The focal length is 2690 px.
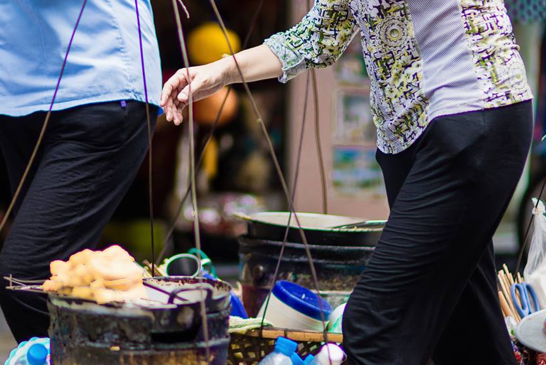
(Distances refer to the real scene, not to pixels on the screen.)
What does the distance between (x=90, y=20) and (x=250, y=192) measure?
24.3ft

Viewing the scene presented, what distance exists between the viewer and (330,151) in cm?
1243

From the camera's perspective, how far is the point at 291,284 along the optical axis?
7000 mm

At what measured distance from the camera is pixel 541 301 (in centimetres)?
732

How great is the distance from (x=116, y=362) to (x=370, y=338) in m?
0.82

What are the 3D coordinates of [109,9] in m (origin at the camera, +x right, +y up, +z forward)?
(-0.39, 0.41, 6.37)

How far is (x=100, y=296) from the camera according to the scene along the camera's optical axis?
4725 mm

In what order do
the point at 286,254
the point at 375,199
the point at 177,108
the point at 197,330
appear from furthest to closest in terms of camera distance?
the point at 375,199
the point at 286,254
the point at 177,108
the point at 197,330

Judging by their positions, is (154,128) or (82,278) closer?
(82,278)

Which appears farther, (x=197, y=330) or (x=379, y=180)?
(x=379, y=180)

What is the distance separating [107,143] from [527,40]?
5.66m

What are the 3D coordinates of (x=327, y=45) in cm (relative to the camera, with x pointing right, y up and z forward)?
(12, 32, 619)

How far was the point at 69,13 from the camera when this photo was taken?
6.29 m

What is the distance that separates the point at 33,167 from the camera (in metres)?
6.58

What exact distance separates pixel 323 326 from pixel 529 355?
1.68ft

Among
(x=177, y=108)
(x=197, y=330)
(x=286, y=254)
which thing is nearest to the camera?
(x=197, y=330)

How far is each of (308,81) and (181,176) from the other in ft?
3.57

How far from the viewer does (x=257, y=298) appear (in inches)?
299

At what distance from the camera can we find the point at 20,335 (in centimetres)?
631

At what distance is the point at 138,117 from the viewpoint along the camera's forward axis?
21.0ft

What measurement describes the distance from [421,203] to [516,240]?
7057 millimetres

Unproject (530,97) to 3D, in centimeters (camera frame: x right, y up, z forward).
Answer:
(54, 18, 567)

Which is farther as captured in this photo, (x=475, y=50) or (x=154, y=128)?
(x=154, y=128)
